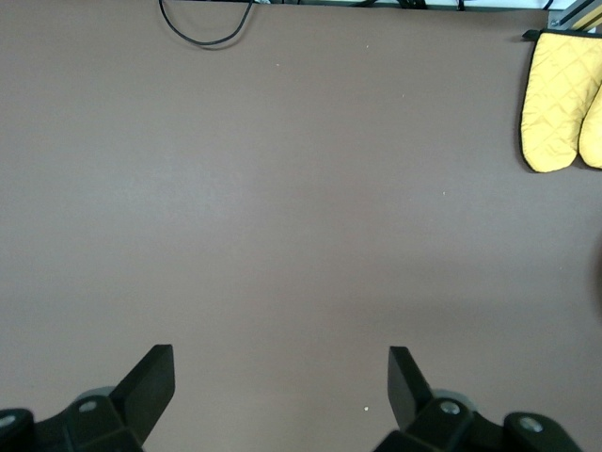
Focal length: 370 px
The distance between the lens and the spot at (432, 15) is 24.2 in.
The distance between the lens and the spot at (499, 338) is 24.6 in.
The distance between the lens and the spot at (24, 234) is 24.3 in.
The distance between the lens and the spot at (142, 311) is 24.4 in.
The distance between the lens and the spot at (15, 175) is 24.2 in.
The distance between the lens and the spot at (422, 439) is 3.4 in.
